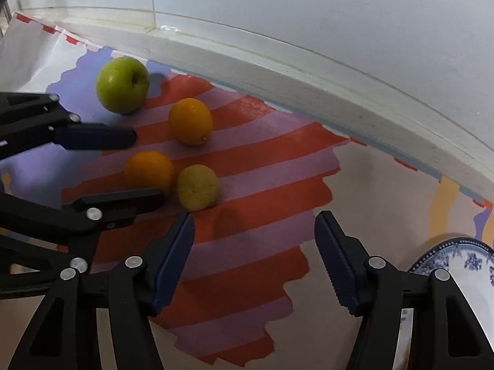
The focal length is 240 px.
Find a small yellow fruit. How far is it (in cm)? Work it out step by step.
Position in the image: (196, 186)
Opposite edges: (190, 165), (204, 208)
Span in pixels = sqrt((204 - 190)^2 + (208 - 165)^2) = 45 px
True span ≈ 2.7 cm
Distance = focal length * true span / span in pixels = 240 * 2.7 / 45 = 14.4 cm
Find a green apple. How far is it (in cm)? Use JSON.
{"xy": [122, 84], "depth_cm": 16.2}
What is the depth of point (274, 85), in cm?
18.7
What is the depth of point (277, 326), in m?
0.11
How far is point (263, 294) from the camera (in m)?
0.12
